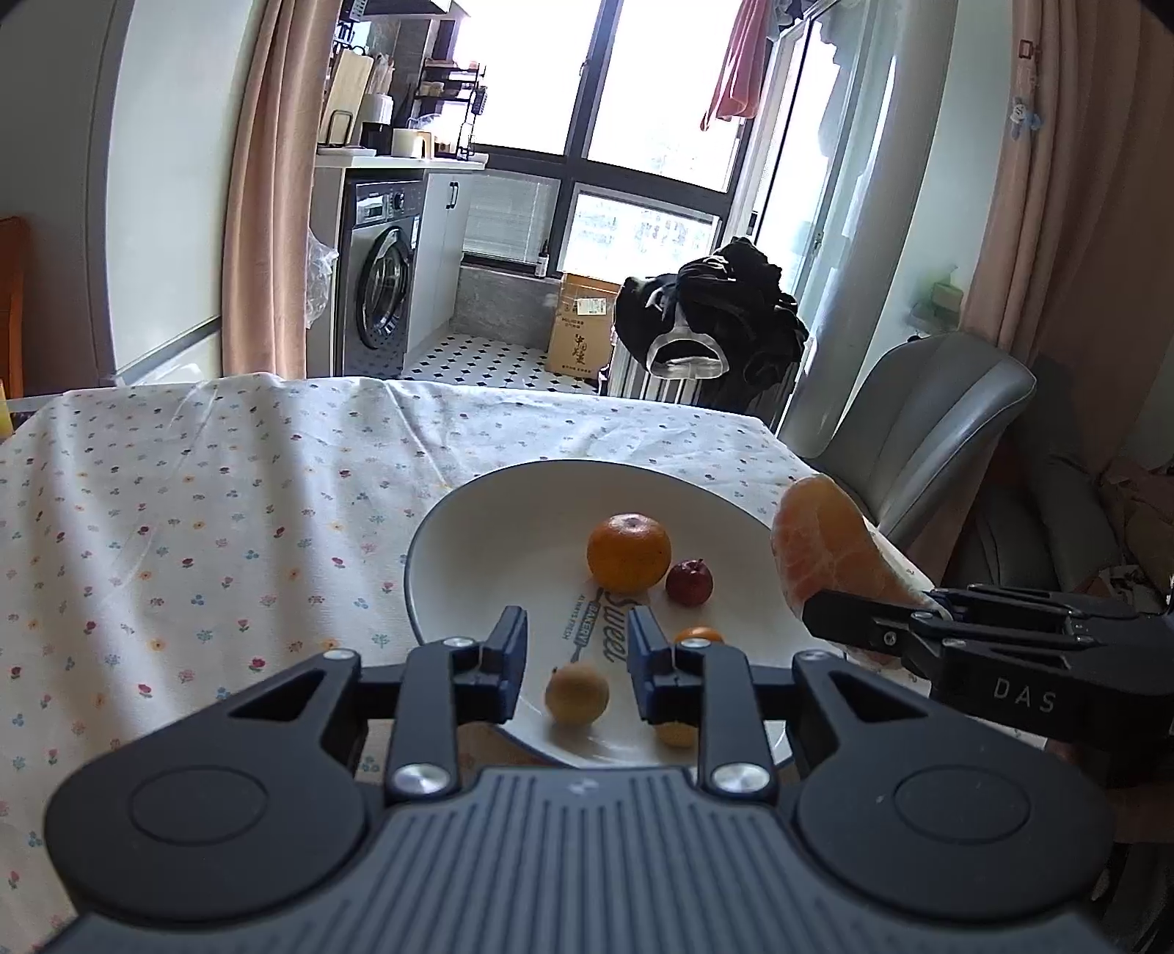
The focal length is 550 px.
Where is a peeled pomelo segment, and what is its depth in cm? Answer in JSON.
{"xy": [821, 541], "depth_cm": 19.9}
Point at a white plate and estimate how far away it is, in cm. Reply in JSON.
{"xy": [507, 538], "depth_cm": 28.0}
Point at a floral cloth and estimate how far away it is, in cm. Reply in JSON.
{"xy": [189, 541], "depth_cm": 24.2}
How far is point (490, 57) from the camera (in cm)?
212.0
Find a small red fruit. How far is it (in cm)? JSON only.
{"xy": [690, 581], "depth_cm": 28.0}
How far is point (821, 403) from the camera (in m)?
1.266
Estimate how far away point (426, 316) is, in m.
2.314
